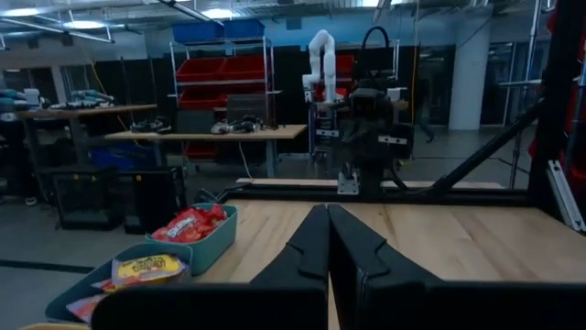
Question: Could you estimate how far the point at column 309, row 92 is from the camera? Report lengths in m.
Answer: The distance between the lens and the point at column 309, row 92 is 2.78m.

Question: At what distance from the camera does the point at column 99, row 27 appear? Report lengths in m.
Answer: The point at column 99, row 27 is at a depth of 4.51m.

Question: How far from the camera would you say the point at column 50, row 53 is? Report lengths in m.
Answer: The point at column 50, row 53 lies at roughly 4.44m from the camera.

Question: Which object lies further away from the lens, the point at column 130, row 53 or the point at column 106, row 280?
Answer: Of the two, the point at column 130, row 53 and the point at column 106, row 280, the farther is the point at column 130, row 53.

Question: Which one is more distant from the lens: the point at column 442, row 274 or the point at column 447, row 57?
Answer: Comparing the point at column 442, row 274 with the point at column 447, row 57, the object at greater depth is the point at column 447, row 57.

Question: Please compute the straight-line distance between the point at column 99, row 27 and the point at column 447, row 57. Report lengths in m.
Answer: The distance from the point at column 99, row 27 to the point at column 447, row 57 is 5.41m.

